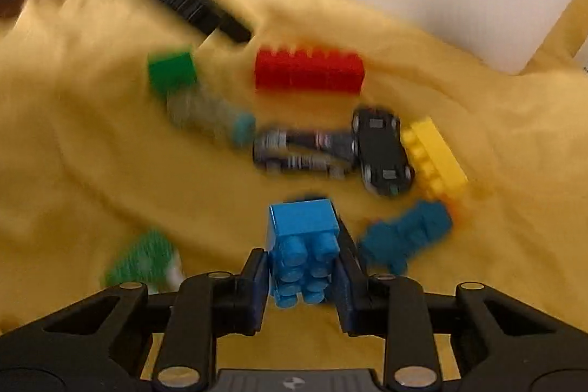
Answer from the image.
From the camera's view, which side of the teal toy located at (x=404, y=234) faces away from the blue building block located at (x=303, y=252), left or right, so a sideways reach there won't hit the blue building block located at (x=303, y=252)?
right

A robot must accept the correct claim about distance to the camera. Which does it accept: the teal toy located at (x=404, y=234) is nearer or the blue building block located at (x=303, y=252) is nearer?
the blue building block is nearer

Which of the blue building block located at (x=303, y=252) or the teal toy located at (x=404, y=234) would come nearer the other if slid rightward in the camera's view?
the blue building block

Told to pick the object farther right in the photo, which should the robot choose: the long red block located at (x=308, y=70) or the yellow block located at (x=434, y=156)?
the yellow block

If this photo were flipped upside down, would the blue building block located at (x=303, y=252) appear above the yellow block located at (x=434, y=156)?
yes

